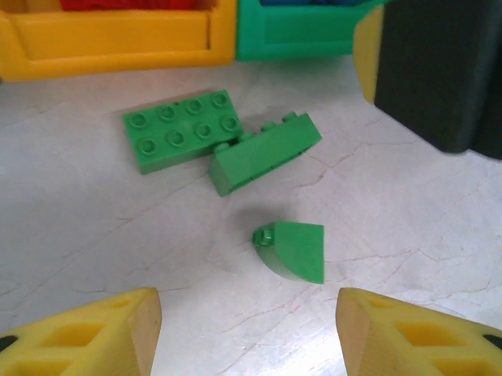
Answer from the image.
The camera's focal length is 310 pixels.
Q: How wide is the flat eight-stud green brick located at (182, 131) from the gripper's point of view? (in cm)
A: I'd put it at 3.4 centimeters.
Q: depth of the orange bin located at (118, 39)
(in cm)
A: Roughly 15.6 centimeters.
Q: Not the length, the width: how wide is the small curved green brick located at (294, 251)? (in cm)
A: 2.5 centimeters
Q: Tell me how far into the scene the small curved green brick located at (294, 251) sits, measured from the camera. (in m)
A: 0.163 meters or so.
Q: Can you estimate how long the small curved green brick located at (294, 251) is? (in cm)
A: Roughly 4.0 centimeters.
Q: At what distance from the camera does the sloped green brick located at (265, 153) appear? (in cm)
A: I'd say 17.1 centimeters.
